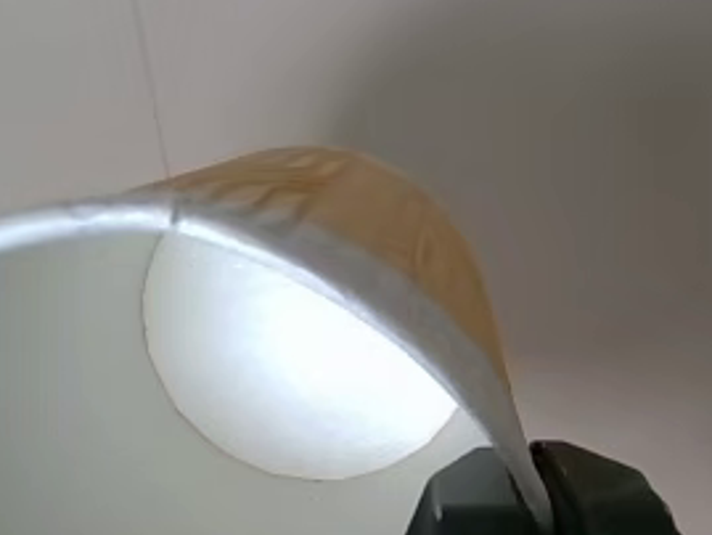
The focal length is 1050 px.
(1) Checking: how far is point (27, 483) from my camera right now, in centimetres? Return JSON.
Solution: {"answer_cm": 13.6}
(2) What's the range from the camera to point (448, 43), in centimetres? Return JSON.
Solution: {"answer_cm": 19.8}
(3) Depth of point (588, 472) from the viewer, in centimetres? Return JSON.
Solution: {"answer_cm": 8.2}
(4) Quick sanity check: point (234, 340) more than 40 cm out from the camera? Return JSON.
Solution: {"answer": false}
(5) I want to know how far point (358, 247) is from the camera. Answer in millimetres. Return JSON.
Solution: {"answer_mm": 83}
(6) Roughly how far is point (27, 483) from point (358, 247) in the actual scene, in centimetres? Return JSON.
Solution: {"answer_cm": 7.5}
